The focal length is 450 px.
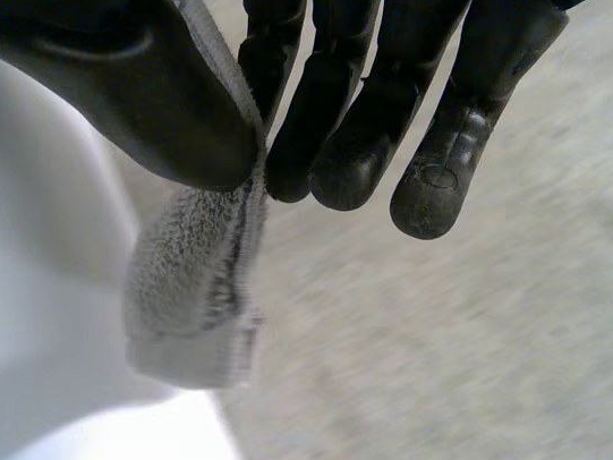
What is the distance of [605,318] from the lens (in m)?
0.544

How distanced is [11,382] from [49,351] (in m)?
0.051

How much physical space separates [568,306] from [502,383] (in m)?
0.123

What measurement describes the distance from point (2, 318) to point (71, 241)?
0.152 meters

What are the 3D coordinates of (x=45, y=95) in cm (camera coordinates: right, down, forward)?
(-37.4, -19.3, 62.1)

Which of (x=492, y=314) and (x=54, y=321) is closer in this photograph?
(x=54, y=321)

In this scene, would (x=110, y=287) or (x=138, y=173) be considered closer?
(x=110, y=287)

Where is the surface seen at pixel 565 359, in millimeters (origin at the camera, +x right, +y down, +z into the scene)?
(312, 156, 547)

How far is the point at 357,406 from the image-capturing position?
1.927ft

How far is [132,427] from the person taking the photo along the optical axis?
1.446ft

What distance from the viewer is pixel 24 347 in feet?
1.208

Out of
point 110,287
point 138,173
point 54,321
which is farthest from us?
point 138,173

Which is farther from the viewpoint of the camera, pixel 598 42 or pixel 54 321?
pixel 598 42

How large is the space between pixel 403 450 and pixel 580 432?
0.676ft

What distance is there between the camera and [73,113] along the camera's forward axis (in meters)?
0.668

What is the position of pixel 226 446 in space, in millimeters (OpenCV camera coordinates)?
(-108, 292, 590)

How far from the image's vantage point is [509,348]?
0.561m

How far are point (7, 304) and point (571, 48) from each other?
705 millimetres

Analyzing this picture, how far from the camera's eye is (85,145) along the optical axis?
0.656 meters

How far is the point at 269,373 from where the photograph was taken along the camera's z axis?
2.018 feet

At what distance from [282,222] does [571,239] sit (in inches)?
14.52

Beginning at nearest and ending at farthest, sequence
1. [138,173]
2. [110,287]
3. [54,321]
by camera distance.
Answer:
[54,321] → [110,287] → [138,173]

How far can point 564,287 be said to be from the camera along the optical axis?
1.829 feet
